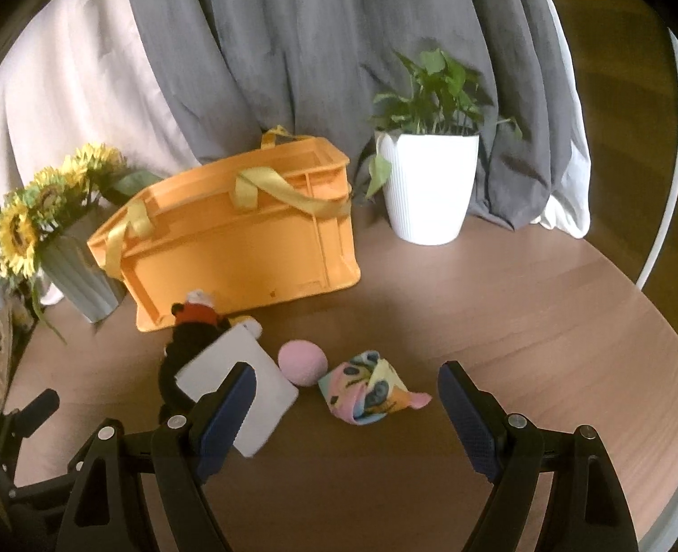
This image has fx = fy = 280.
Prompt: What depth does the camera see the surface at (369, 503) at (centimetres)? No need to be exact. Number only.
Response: 14

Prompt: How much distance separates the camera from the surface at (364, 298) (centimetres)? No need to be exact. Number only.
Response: 30

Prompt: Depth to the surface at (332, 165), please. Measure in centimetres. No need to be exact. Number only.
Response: 22

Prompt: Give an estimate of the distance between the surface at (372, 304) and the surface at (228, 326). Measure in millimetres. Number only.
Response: 149

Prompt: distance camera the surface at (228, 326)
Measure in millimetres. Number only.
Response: 246

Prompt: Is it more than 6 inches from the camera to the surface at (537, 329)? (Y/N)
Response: Y

